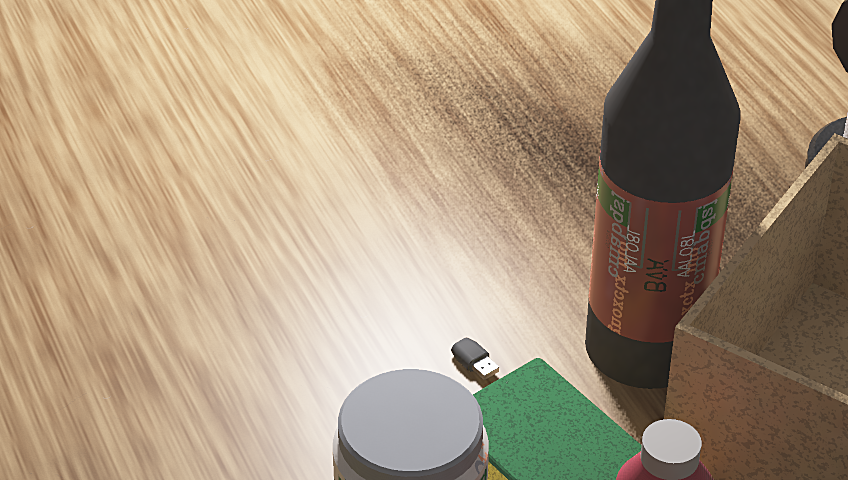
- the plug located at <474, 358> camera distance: 117.5 centimetres.
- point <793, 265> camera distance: 117.8 centimetres.
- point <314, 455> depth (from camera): 113.1 centimetres.
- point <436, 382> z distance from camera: 100.7 centimetres.
